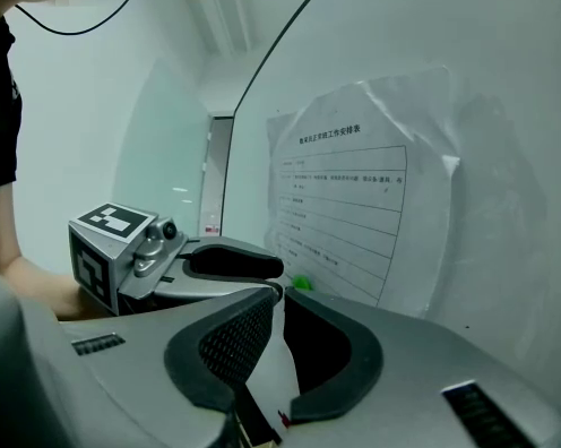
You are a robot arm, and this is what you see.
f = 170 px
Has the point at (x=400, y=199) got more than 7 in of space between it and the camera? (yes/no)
no

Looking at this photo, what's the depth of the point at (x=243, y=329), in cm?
It's about 8.0 cm away.

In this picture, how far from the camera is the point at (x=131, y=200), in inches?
Its depth is about 35.9 in.

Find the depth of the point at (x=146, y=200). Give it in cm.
Estimated at 102.1 cm.

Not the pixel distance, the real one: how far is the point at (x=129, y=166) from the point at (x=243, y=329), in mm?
It's about 1303 mm.

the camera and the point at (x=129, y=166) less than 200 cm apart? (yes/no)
yes

